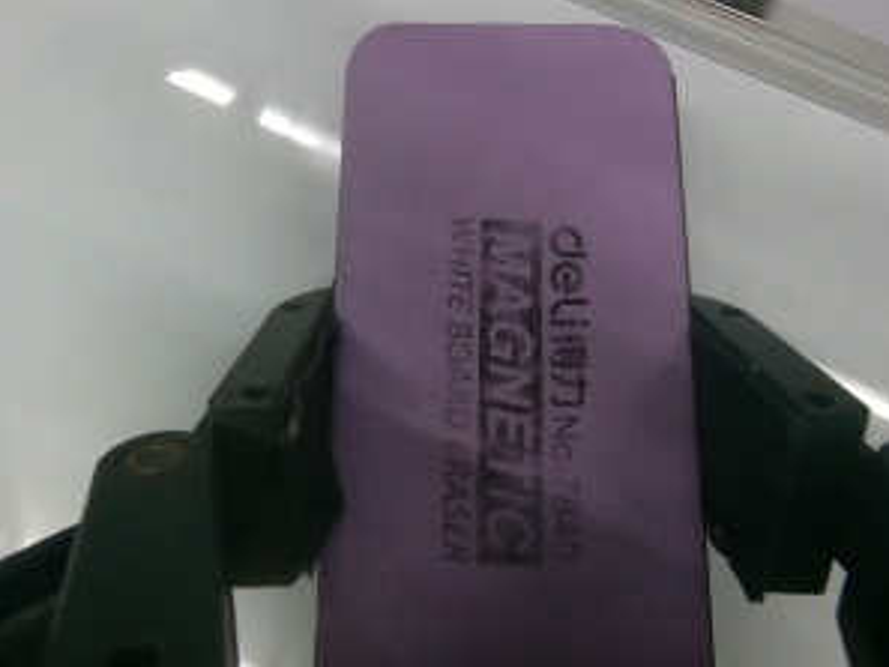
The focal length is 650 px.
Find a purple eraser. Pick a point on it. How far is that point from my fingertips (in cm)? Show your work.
Where the fingertips would meet: at (490, 345), depth ≈ 11.2 cm
Purple eraser: at (513, 554), depth ≈ 7.8 cm
Ahead = object depth − fingertip depth = 7.8 − 11.2 = -3.4 cm
Right of the fingertips ≈ 0.0 cm
Down from the fingertips ≈ 2.3 cm
Total distance = √(ahead² + right² + down²) = √((-3.4)² + 0.0² + 2.3²) = 4.1 cm
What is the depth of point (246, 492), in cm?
7.0
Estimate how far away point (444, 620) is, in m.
0.077
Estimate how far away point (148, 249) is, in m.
0.122
